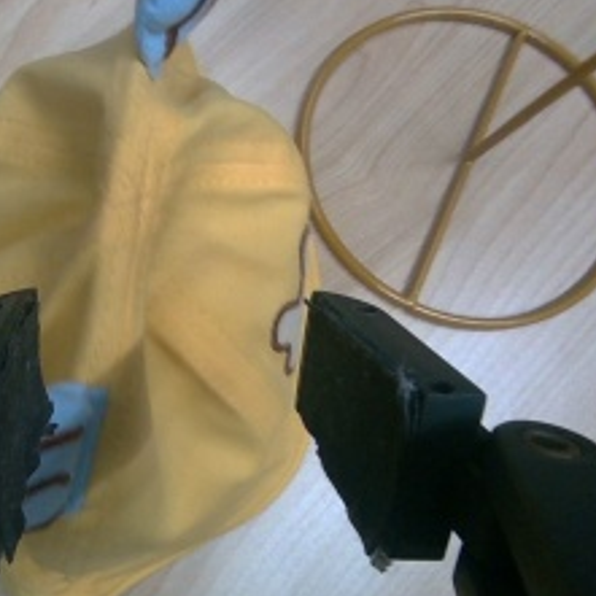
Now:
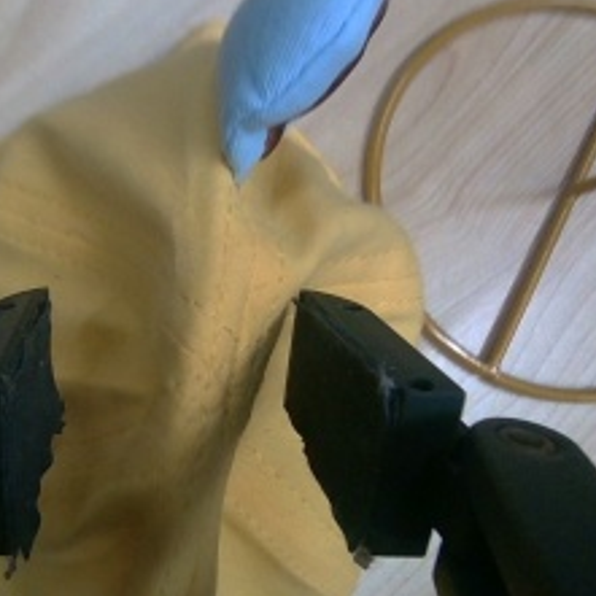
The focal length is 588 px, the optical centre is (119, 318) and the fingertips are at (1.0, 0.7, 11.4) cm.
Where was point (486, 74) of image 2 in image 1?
[393, 68]
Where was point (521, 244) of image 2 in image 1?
[431, 201]
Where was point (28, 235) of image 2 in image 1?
[13, 151]
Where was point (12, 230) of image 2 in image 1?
[1, 149]
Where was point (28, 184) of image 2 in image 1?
[14, 117]
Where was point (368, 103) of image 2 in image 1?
[297, 93]
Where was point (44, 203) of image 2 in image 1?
[26, 128]
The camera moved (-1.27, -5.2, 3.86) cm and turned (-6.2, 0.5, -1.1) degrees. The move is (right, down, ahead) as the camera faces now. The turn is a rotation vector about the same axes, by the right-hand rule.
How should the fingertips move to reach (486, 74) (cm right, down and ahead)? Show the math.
Match in image 1: (393, 68)
Lens distortion: small
Without the rotation = (393, 68) rotated by (6.2, -0.5, 1.1) degrees = (407, -4)
Shift in x = 407 - 486 = -79 px
Pixels from centre = 407 - 119 = 288 px
Depth = (focal length * move right - pixels from centre * move ahead) / shift = (588 * (-1.27) - 288 * 3.86) / (-79) = (-746.76 - 1111.68) / (-79) = -1858.44 / (-79) = 23.5 cm
Right of the camera ~ 14.9 cm
Down from the camera ~ -9.9 cm
From the fingertips = (right, down, depth) - fingertips = (14.9, -9.9, 23.5) - (1.0, 0.7, 11.4) = (13.9, -10.6, 12.1) cm
Is that point where the fingertips would close? no
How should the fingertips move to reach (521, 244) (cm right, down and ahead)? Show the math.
Match in image 1: (431, 201)
Lens distortion: small
Without the rotation = (431, 201) rotated by (6.2, -0.5, 1.1) degrees = (436, 140)
Shift in y = 140 - 244 = -104 px
Pixels from centre = 140 - 318 = -178 px
Depth = (focal length * move down - pixels from centre * move ahead) / shift = (588 * (-5.2) - (-178) * 3.86) / (-104) = (-3057.6 - (-687.08)) / (-104) = -2370.52 / (-104) = 22.8 cm
Right of the camera ~ 15.8 cm
Down from the camera ~ -2.9 cm
From the fingertips = (right, down, depth) - fingertips = (15.8, -2.9, 22.8) - (1.0, 0.7, 11.4) = (14.8, -3.6, 11.4) cm
Is that point where the fingertips would close? no
